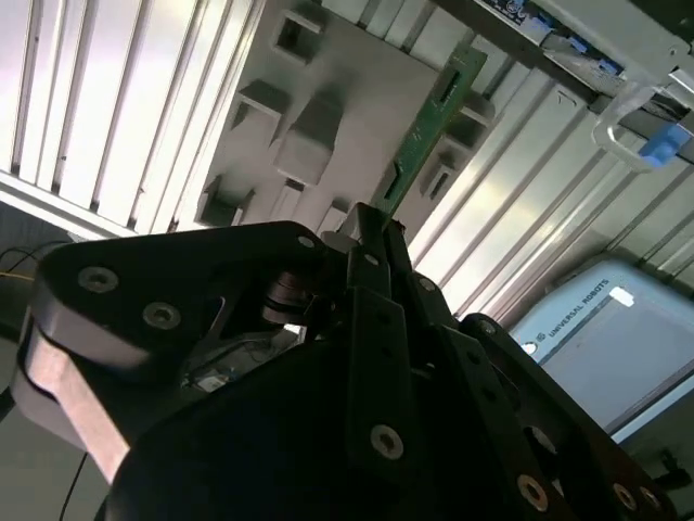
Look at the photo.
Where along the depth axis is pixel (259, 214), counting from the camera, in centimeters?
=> That's 42.5 centimeters.
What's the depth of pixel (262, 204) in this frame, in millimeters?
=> I'd say 419 millimeters.
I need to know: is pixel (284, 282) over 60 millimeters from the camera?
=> yes
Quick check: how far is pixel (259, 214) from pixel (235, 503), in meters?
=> Estimated: 0.384 meters.
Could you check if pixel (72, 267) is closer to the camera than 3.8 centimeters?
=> no
